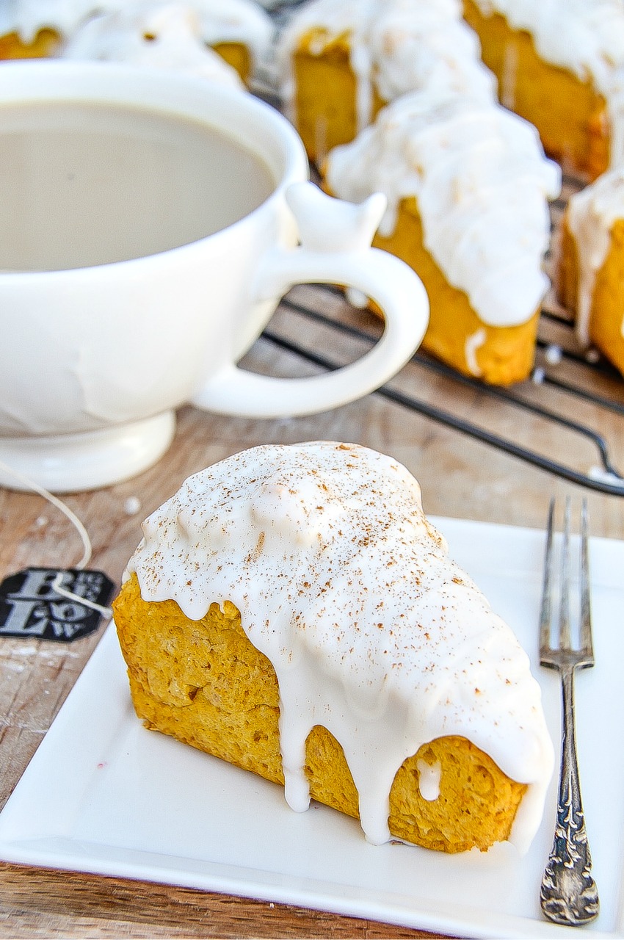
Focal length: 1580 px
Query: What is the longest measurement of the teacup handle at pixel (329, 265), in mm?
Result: 74 millimetres.
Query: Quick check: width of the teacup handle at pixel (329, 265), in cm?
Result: Maybe 5.2 centimetres.
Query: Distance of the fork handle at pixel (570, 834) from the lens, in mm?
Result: Estimated at 364 millimetres.
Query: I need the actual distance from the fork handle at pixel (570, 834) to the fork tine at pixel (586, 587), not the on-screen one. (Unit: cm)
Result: About 8.9 centimetres apart.
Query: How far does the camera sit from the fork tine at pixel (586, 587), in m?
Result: I'd estimate 0.434 metres.
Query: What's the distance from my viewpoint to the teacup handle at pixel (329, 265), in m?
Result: Roughly 0.471 metres.
